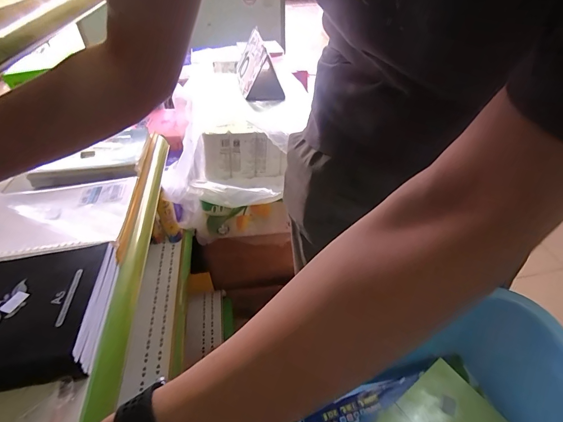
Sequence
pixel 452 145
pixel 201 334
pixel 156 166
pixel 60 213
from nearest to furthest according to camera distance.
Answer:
1. pixel 452 145
2. pixel 60 213
3. pixel 156 166
4. pixel 201 334

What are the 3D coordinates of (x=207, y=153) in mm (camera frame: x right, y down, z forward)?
(-186, -146, 798)

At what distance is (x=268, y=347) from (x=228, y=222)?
67.6cm

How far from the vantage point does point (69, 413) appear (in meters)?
0.281

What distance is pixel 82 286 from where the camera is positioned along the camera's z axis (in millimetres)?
339

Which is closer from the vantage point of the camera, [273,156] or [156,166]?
[156,166]

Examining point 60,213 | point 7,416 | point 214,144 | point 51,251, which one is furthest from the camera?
point 214,144

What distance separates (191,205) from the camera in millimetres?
843

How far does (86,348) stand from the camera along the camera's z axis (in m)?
0.304

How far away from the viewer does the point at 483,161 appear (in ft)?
0.543

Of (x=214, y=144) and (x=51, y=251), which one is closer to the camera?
(x=51, y=251)

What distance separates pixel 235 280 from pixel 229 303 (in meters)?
0.075

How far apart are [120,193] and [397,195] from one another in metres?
0.426

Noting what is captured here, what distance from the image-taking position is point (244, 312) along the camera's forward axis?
3.453 feet

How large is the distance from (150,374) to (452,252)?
1.946 ft

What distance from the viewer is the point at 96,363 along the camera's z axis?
1.035 ft

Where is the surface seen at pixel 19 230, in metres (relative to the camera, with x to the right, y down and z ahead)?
(-0.352, 0.026, 0.429)

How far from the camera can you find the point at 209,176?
850mm

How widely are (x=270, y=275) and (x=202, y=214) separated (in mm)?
411

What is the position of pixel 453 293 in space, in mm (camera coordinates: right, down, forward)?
(88, 42, 165)

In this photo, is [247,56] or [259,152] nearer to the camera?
[259,152]

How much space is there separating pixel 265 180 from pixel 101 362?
63.2 cm

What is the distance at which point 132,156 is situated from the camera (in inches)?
21.27
